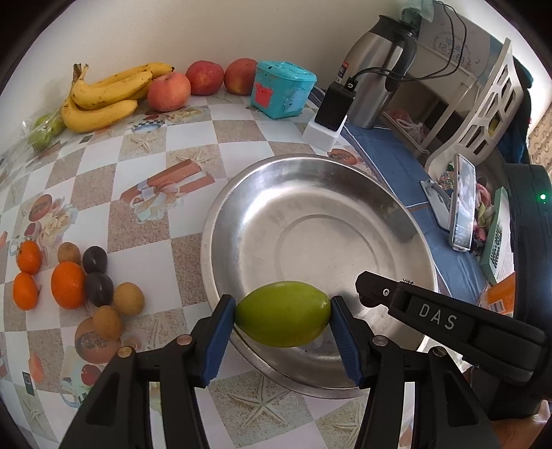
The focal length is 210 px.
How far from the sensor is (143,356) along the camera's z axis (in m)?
0.066

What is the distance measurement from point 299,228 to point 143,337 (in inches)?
6.94

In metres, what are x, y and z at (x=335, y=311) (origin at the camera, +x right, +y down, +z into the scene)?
(0.029, 0.035, 0.105)

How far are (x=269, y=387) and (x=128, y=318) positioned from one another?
125 mm

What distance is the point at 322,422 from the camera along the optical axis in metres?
0.128

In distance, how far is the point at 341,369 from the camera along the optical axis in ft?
0.482

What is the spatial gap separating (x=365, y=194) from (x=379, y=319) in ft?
0.485

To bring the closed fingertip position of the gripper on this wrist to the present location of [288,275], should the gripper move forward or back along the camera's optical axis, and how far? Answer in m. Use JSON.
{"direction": "forward", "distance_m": 0.056}

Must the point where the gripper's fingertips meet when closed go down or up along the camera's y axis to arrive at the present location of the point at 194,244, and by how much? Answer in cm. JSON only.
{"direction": "up", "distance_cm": 3.4}

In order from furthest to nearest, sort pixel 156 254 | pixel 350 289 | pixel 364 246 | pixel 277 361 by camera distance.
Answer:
pixel 364 246 > pixel 350 289 > pixel 156 254 > pixel 277 361

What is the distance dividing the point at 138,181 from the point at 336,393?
0.270 metres

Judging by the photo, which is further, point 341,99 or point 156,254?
point 341,99

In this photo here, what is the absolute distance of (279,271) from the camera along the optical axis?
186 mm

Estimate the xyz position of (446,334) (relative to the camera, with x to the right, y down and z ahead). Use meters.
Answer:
(0.067, 0.037, 0.060)

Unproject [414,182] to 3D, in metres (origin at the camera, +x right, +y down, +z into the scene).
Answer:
(0.261, -0.118, 0.338)

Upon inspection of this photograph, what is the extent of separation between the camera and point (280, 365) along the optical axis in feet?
0.414

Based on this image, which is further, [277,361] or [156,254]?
[156,254]

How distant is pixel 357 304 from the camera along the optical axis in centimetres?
18.9

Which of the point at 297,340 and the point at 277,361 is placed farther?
the point at 277,361

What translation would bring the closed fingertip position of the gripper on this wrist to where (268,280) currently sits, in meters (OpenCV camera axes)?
(-0.009, -0.003, 0.048)

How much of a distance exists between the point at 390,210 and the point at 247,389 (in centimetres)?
24.3

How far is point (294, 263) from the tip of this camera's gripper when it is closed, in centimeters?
6.7

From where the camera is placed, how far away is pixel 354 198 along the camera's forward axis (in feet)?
0.806

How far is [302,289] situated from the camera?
0.364ft

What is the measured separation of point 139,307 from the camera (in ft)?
0.424

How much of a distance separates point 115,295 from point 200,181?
0.471 feet

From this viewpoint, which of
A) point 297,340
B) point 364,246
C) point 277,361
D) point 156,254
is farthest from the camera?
point 364,246
